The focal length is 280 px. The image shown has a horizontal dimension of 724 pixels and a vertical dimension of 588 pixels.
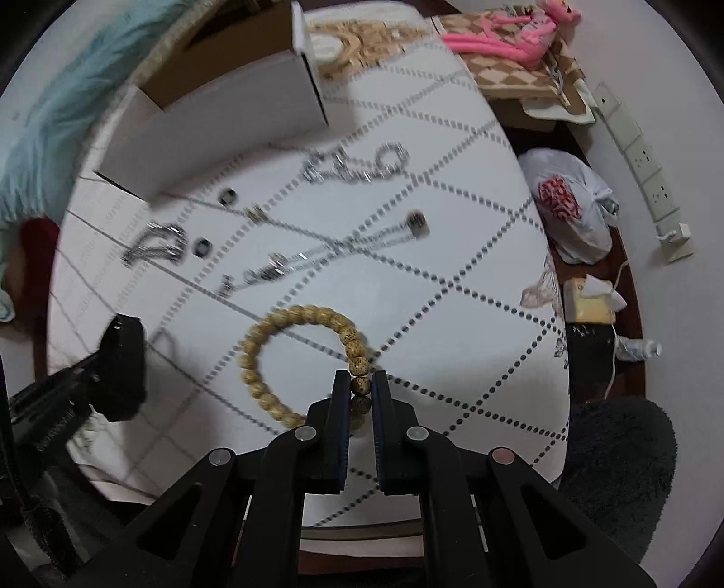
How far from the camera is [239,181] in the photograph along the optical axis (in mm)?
174

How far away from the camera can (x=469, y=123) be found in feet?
0.517

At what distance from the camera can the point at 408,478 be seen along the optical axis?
6.1cm

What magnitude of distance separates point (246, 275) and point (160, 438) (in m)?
0.145

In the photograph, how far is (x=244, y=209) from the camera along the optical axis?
17.0 centimetres

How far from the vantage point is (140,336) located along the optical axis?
0.138 metres

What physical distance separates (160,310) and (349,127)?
192 mm

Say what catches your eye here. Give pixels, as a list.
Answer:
- wooden bead bracelet [290, 362]

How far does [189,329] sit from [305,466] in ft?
0.467

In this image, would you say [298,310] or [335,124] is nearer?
[298,310]

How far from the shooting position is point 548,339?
13.2 cm

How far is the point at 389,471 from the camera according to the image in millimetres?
64

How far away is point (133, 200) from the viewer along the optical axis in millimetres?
195

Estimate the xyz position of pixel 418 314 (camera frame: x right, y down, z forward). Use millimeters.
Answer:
(31, 4, 145)

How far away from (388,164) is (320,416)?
5.87 inches

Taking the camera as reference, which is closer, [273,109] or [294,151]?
[273,109]

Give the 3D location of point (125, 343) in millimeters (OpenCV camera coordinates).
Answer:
(-146, 22, 126)
